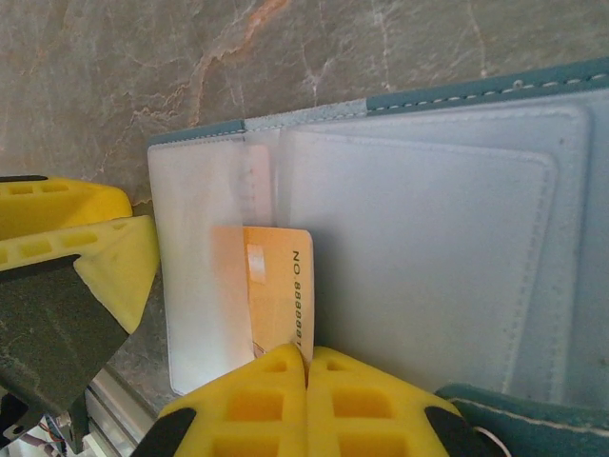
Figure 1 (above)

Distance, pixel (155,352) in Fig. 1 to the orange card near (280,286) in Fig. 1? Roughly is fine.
~5 inches
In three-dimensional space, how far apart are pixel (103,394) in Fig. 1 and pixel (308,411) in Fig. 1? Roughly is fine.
~10 inches
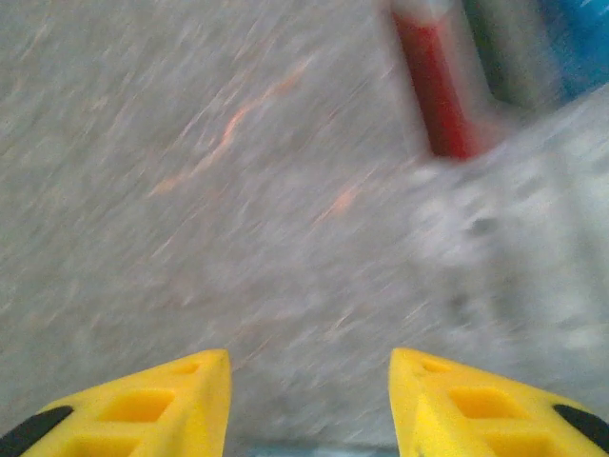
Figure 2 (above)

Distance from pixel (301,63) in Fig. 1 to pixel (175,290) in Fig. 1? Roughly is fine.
~4 inches
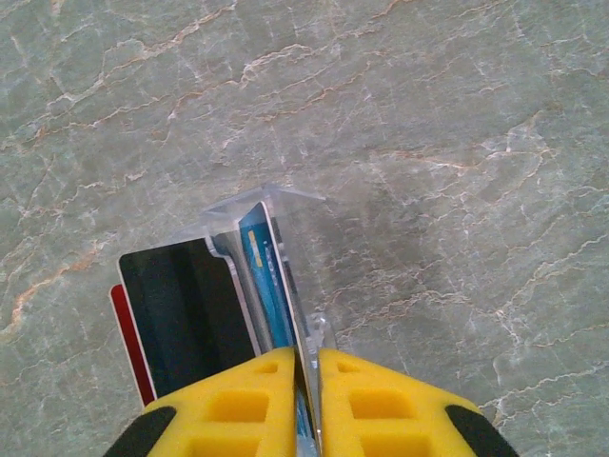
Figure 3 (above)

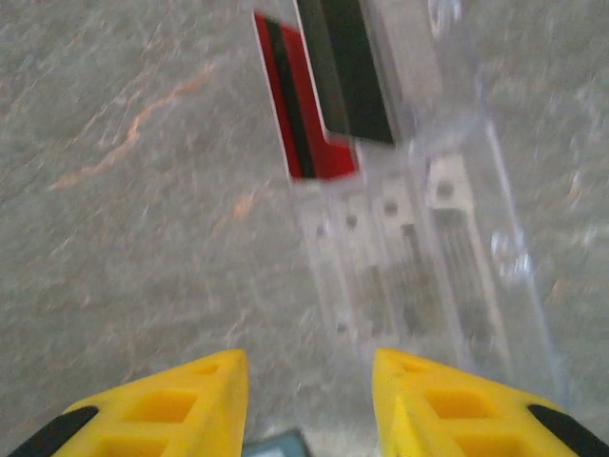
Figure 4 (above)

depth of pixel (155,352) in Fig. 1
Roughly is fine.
~7 inches
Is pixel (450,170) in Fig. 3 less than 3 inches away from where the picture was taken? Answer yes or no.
No
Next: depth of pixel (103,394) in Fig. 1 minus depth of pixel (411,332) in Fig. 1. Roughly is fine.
~6 inches
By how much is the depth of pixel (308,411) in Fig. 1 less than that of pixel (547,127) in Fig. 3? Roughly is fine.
4 inches
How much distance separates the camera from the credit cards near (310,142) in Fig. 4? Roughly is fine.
~7 inches
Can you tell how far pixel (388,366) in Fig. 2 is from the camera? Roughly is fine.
~9 inches
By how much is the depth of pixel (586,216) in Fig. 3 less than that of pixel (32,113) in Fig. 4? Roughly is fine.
6 inches
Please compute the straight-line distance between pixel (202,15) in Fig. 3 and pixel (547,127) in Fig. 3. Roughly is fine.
~8 inches
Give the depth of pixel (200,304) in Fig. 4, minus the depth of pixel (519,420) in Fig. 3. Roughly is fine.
3 inches
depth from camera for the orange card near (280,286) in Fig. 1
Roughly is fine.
~4 inches
